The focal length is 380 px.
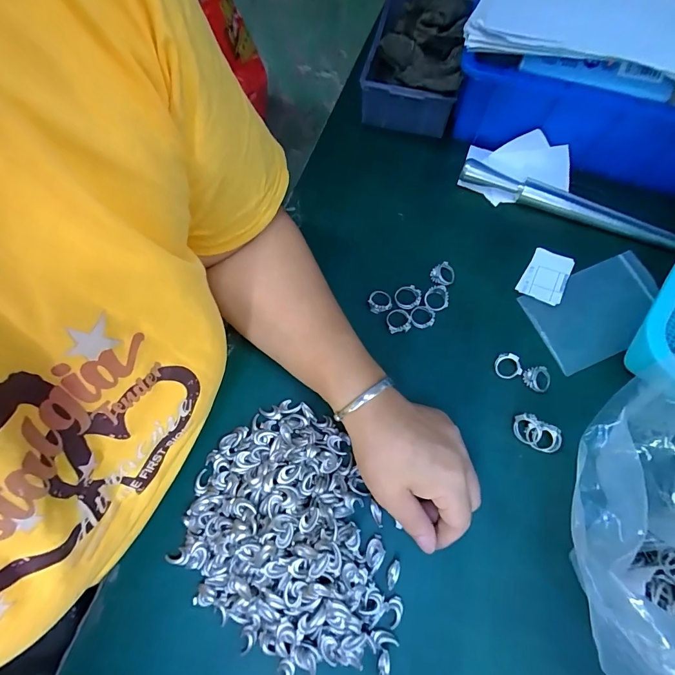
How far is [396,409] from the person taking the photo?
10.40 inches

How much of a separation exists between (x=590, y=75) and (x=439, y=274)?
0.194m

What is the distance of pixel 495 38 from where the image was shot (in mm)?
300

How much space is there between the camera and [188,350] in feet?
0.714

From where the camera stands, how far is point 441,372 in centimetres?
33.1

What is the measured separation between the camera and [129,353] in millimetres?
188

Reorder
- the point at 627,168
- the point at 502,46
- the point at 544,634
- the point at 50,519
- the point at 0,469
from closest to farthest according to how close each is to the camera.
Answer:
the point at 0,469 → the point at 50,519 → the point at 544,634 → the point at 502,46 → the point at 627,168

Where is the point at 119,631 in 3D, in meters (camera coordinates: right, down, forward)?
(-0.160, 0.216, 0.277)

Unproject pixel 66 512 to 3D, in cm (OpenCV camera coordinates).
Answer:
(-13.6, 8.8, 18.9)

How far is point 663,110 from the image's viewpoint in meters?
0.309

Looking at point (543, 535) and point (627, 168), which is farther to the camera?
point (627, 168)

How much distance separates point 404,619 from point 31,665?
0.308 metres

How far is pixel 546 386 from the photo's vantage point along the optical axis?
32.1 centimetres

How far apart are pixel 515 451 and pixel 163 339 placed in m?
0.278

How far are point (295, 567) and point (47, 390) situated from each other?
19.2cm

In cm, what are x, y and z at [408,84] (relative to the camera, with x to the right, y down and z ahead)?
(7.1, -25.3, 37.8)

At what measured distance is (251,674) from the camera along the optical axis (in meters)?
0.267

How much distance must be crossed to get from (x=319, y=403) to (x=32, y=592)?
0.206m

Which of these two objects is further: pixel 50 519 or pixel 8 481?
pixel 50 519

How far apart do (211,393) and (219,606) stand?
0.525 ft

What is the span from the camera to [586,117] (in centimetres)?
33.3

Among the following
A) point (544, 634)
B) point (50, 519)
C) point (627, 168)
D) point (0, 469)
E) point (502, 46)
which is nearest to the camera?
point (0, 469)

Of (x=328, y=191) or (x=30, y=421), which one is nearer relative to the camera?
(x=30, y=421)
